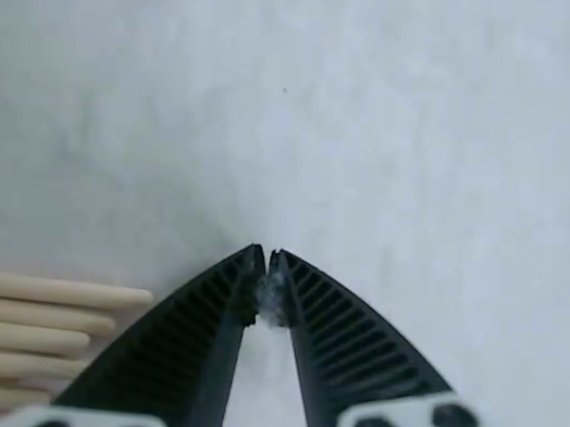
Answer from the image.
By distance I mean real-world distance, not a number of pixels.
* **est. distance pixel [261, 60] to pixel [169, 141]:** 3.9 cm
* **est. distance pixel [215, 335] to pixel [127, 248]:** 6.0 cm
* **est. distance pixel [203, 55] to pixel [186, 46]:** 0.6 cm
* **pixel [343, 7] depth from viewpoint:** 16.0 cm
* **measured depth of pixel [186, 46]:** 15.1 cm
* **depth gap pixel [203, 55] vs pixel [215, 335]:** 5.1 cm
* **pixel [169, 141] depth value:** 15.0 cm
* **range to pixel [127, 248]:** 14.9 cm
